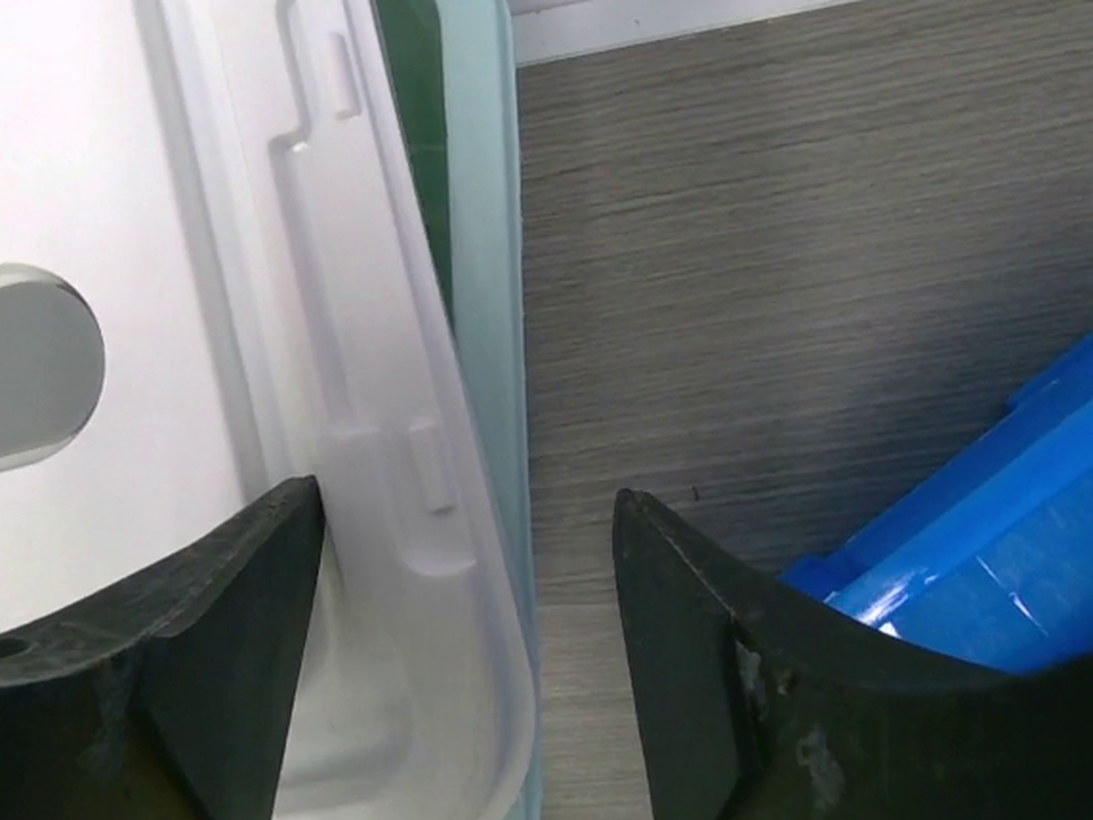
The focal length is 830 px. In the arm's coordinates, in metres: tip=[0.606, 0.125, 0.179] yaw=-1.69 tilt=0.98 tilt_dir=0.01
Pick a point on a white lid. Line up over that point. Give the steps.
White lid: pixel (102, 117)
Spot straight below the gripper: (462, 504)
Error right in the image ≈ -0.075 m
Error up in the image ≈ 0.078 m
Image right, in the arm's axes = (cos(yaw), sin(yaw)) = (cos(-1.69), sin(-1.69)) = (-0.119, -0.993)
Image up, in the arm's axes = (-sin(yaw), cos(yaw)) = (0.993, -0.119)
Move = error right × image right + error up × image up = -0.075 × (-0.119, -0.993) + 0.078 × (0.993, -0.119) = (0.086, 0.065) m
Target = tip + move = (0.606, 0.125) + (0.086, 0.065) = (0.692, 0.190) m
Distance to move = √(0.086² + 0.065²) = 0.108 m
Lined up to begin with (within 0.02 m)? 0.108 ≥ 0.02, so no
